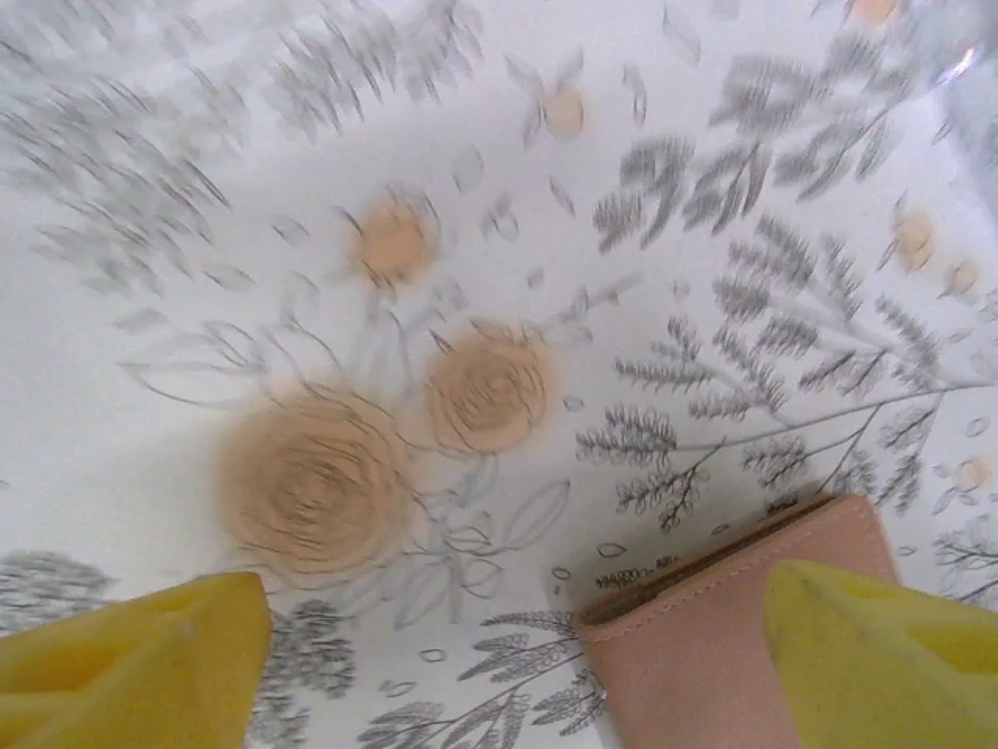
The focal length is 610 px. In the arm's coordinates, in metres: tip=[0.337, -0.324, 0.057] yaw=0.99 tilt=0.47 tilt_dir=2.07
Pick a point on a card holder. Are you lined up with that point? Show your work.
Card holder: at (674, 643)
Where the gripper would land: (467, 520)
Gap right in the picture ~ 0.044 m
Gap up in the picture ~ -0.029 m
Picture right, in the arm's axes = (cos(yaw), sin(yaw)) = (cos(0.99), sin(0.99)) = (0.549, 0.836)
Picture up, in the arm's axes = (-sin(yaw), cos(yaw)) = (-0.836, 0.549)
Move = gap right * picture right + gap up * picture up = 0.044 * (0.549, 0.836) + (-0.029) * (-0.836, 0.549) = (0.048, 0.021) m
Target = tip + move = (0.337, -0.324) + (0.048, 0.021) = (0.385, -0.303) m
Distance to move = sqrt(0.048**2 + 0.021**2) = 0.052 m
Lined up (within 0.02 m)? 0.052 >= 0.02, so no
